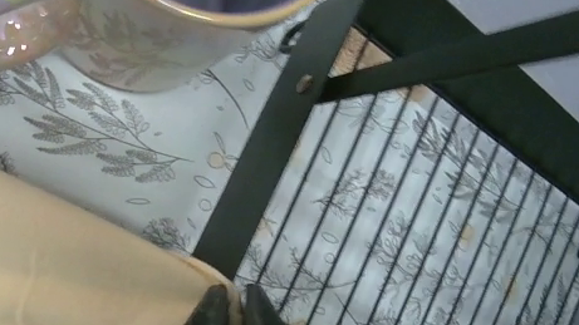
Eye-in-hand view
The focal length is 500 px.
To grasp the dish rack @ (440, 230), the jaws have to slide right.
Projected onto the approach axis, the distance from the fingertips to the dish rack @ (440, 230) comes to 4 inches.
